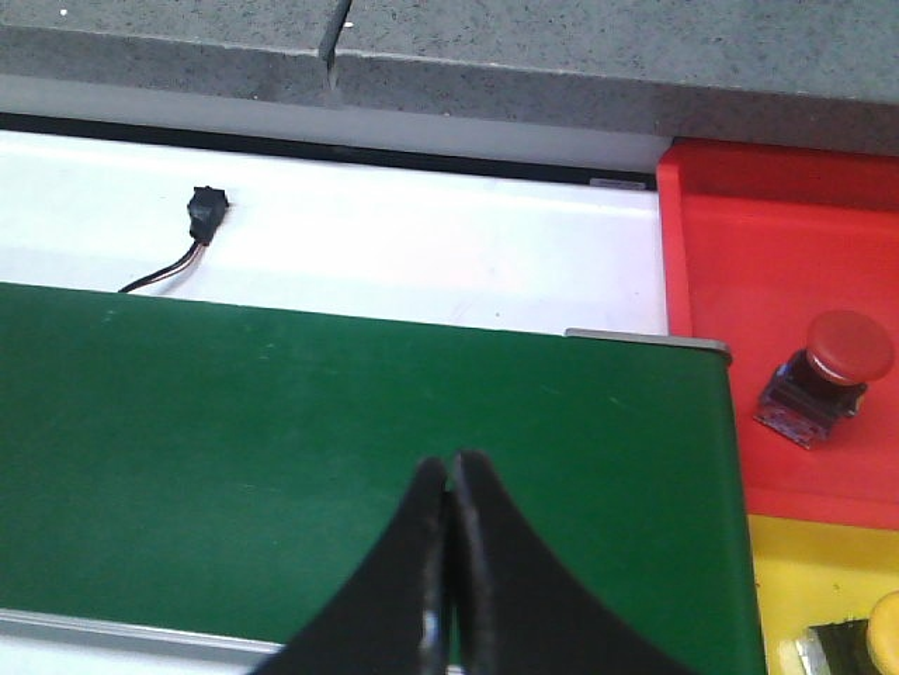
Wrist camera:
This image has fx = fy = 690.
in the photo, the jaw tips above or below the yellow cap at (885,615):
above
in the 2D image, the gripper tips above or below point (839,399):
below
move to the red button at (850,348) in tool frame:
0.183 meters to the right / 0.054 meters down / 0.202 meters forward
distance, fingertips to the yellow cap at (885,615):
0.229 meters
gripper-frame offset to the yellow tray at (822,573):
0.179 meters to the right / 0.163 meters down / 0.179 meters forward
